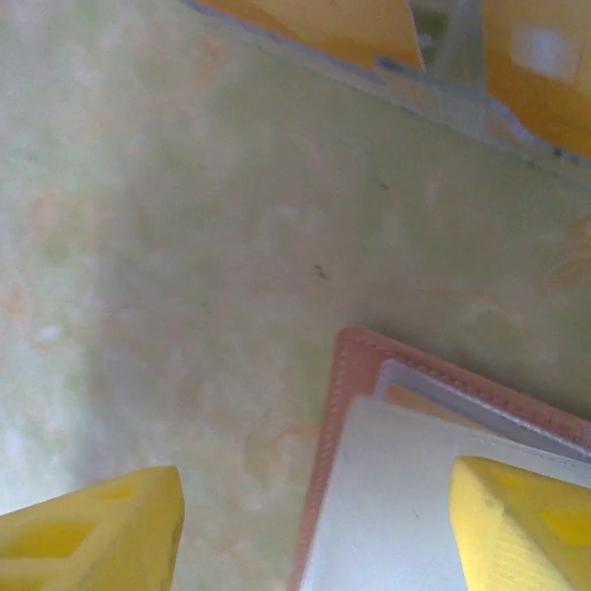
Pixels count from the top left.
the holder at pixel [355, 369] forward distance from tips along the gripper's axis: 44 mm
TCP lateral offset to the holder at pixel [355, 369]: Right by 12 mm
